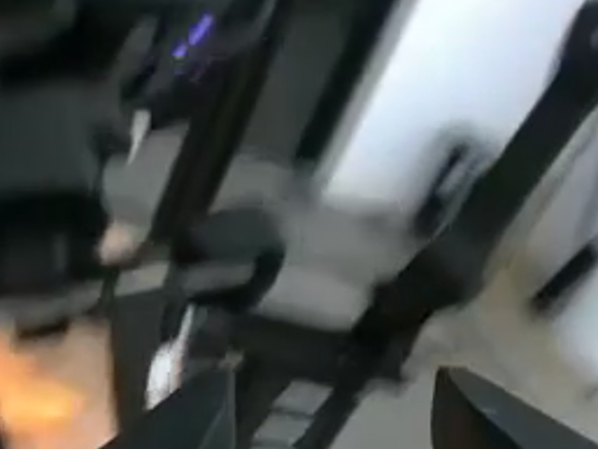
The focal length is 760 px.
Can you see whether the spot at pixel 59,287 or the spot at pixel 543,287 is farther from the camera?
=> The spot at pixel 543,287.
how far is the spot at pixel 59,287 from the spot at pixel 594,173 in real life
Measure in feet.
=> 11.7 feet.
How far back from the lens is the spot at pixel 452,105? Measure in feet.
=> 11.3 feet.
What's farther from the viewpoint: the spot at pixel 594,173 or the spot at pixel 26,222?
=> The spot at pixel 594,173.
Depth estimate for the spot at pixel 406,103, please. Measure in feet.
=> 11.3 feet.
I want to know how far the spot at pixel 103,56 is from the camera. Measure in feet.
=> 0.9 feet.
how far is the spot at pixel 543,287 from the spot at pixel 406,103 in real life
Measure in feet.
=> 3.6 feet.
